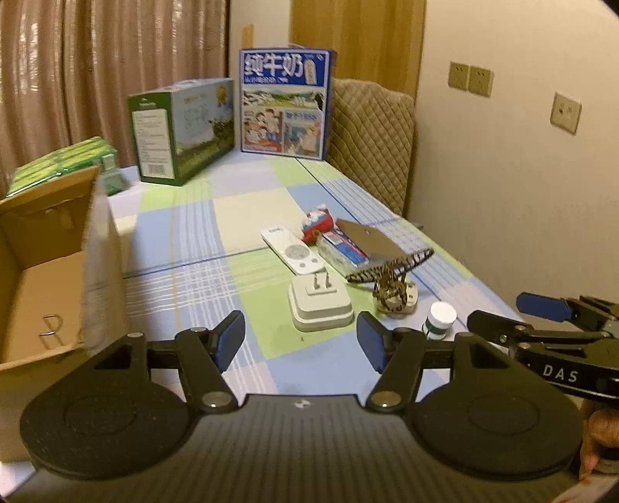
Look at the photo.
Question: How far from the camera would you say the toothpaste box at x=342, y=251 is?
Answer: approximately 35.8 centimeters

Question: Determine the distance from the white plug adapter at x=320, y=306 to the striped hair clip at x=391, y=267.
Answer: approximately 8.9 centimeters

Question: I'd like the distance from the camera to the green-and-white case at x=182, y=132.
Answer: approximately 51.4 centimeters

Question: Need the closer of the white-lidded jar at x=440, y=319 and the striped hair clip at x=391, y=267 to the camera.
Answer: the white-lidded jar

